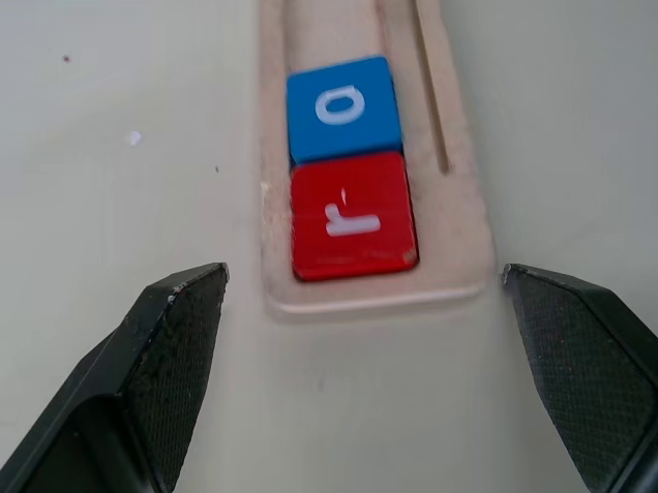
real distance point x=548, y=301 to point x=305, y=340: 58 mm.
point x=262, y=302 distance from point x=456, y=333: 51 mm.
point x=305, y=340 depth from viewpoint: 106 mm.
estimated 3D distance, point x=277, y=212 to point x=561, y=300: 72 mm.
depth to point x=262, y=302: 112 mm.
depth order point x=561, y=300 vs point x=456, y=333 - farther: Point x=456, y=333.
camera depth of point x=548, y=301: 83 mm.
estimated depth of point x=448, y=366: 97 mm.
